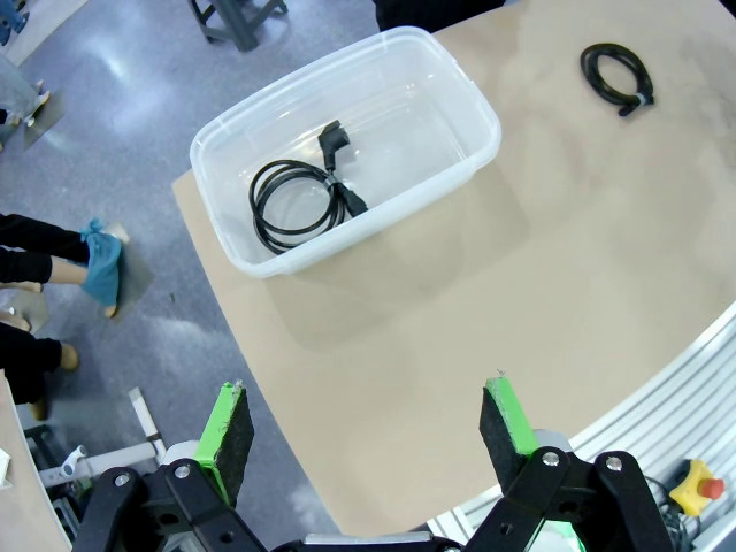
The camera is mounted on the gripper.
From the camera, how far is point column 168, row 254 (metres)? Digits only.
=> 1.578
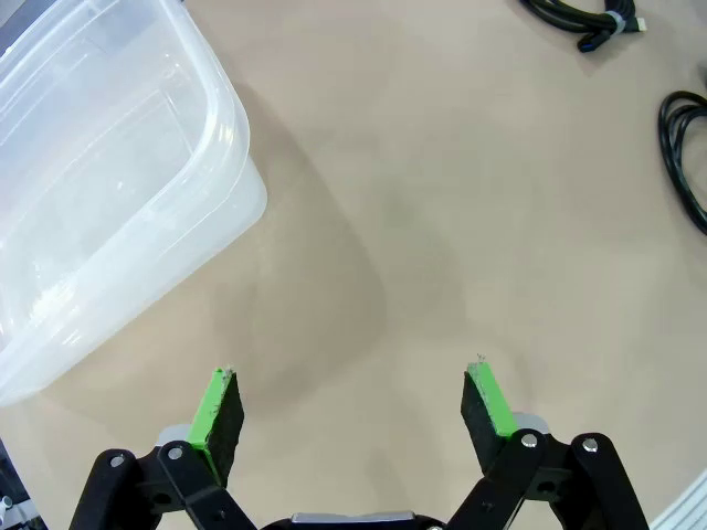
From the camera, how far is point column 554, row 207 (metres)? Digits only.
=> 0.236
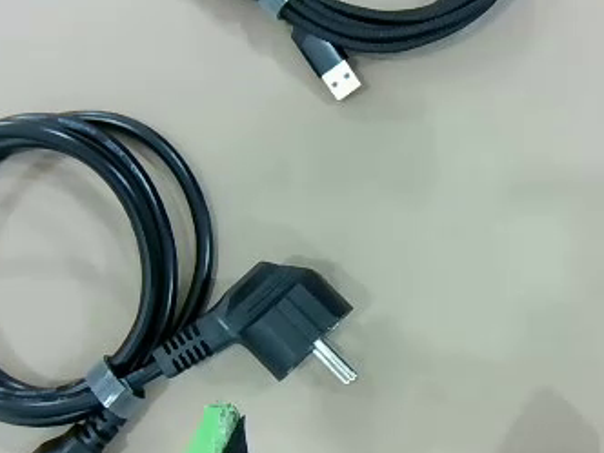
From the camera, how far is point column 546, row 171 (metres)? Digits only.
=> 0.264
